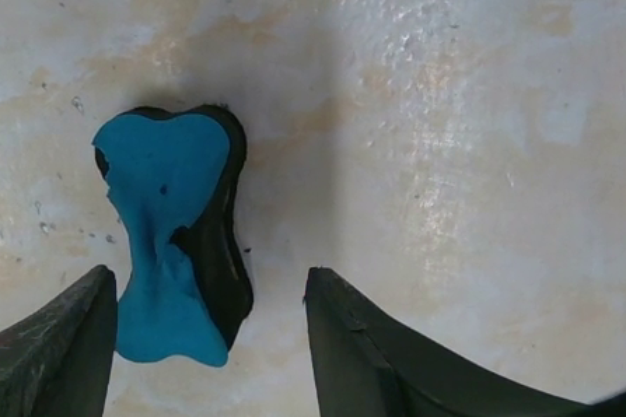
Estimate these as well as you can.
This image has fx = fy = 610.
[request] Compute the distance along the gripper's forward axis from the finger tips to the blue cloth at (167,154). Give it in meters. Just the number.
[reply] 0.027
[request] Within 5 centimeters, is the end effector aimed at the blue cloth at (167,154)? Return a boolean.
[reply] True
